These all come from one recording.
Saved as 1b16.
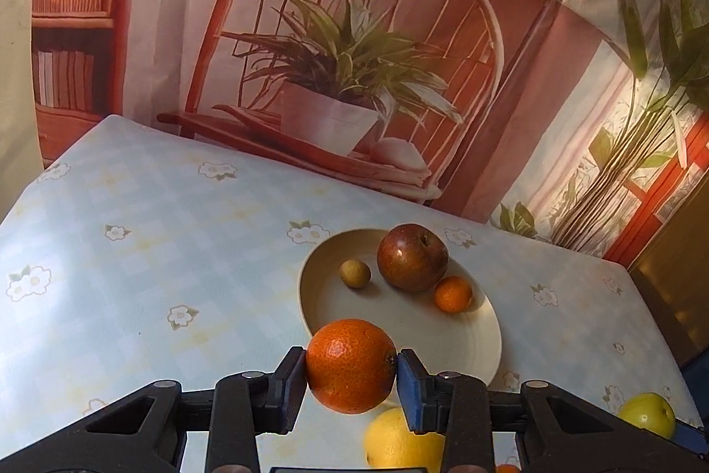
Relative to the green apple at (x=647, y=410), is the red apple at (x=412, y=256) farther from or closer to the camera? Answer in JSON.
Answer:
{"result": "farther"}
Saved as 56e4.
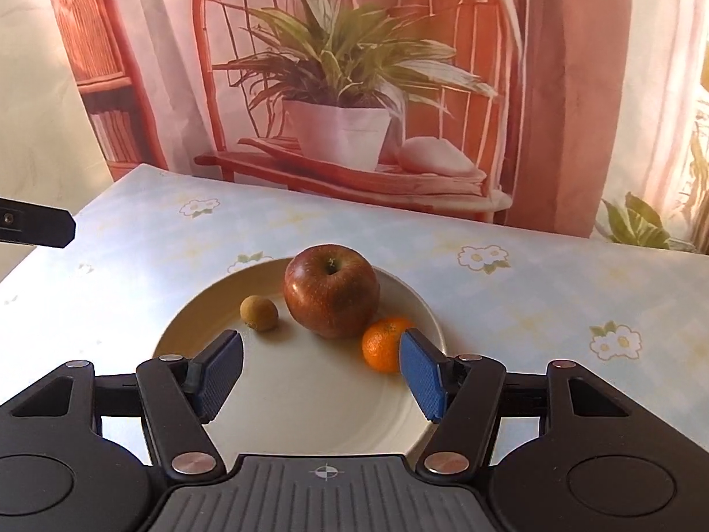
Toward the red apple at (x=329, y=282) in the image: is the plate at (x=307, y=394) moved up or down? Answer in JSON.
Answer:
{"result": "up"}
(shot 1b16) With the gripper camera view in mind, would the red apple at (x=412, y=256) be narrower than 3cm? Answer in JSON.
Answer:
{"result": false}
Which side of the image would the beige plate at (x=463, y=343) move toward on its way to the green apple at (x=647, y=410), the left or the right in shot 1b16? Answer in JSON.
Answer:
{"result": "right"}
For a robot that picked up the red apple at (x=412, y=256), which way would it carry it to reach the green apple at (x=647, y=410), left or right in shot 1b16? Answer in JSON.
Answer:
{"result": "right"}
